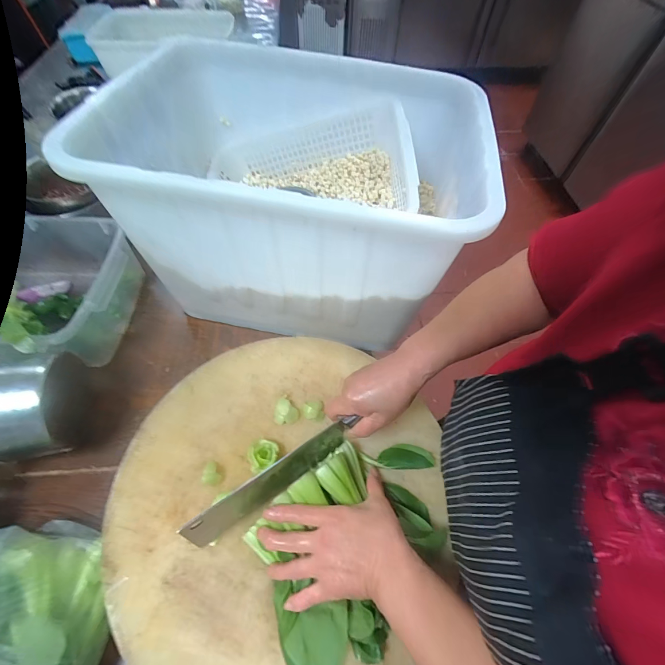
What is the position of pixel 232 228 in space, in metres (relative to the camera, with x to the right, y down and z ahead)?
(-0.118, -0.123, 0.380)

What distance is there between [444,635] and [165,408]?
377mm

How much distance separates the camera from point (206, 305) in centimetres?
54.9

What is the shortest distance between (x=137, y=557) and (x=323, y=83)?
0.706 m

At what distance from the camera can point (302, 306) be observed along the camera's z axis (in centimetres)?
49.9

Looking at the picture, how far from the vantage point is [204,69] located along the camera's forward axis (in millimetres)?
537

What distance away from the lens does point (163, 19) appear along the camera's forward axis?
3.396 ft

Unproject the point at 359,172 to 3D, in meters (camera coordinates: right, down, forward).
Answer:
(0.048, -0.288, 0.576)

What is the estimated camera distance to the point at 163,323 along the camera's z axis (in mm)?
594

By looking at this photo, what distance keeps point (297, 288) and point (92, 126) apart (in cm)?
31.2

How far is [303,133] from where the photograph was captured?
0.577 metres

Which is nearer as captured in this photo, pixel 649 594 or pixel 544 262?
pixel 649 594

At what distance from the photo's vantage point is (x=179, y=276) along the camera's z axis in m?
0.489

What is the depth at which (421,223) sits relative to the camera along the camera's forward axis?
1.027 feet

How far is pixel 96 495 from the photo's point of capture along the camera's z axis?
44.7cm

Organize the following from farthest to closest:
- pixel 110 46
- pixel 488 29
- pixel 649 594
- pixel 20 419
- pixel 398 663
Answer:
pixel 488 29 > pixel 110 46 > pixel 20 419 > pixel 398 663 > pixel 649 594

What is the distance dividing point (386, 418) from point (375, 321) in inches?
7.56

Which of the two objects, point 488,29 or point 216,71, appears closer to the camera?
point 216,71

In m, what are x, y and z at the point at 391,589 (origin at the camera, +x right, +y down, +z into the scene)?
(0.050, 0.219, 0.273)

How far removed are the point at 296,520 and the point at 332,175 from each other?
1.815 feet

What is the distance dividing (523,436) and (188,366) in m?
0.510

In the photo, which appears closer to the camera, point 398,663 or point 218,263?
point 398,663

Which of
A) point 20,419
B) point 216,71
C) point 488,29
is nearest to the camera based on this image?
point 20,419
